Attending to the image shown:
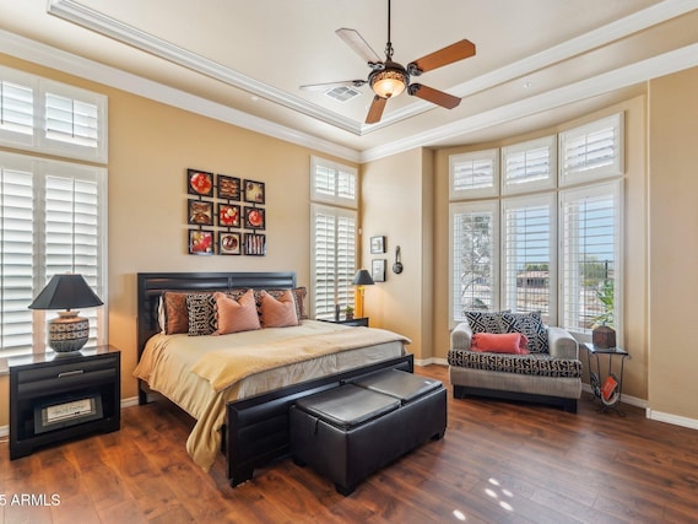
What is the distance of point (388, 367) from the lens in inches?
136

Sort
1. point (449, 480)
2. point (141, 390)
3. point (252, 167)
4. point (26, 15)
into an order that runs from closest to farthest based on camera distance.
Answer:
point (449, 480)
point (26, 15)
point (141, 390)
point (252, 167)

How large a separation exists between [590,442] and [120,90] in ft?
18.0

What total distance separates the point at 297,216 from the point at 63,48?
2924 millimetres

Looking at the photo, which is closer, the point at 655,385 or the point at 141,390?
the point at 655,385

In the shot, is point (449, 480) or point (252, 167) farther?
point (252, 167)

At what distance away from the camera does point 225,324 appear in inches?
144

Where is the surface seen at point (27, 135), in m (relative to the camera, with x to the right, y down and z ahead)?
(-2.83, -1.12, 3.27)

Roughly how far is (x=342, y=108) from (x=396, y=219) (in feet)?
5.95

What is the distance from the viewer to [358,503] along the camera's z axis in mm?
2171

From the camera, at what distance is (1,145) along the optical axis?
10.4 ft

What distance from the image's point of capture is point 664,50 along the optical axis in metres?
3.04

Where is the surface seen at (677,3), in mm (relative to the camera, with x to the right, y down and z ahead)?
(2470, -1943, 2557)

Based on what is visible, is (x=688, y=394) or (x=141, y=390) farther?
(x=141, y=390)

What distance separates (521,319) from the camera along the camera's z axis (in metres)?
4.17

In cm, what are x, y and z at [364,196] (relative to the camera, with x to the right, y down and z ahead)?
(28, -111, 603)

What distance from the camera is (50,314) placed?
336cm

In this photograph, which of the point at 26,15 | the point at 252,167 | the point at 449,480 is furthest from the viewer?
the point at 252,167

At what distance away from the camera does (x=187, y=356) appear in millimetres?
3025

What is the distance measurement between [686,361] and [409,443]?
2.66 m

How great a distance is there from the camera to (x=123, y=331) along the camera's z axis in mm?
3746

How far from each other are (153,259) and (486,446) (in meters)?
3.74

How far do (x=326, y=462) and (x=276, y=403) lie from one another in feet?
1.75
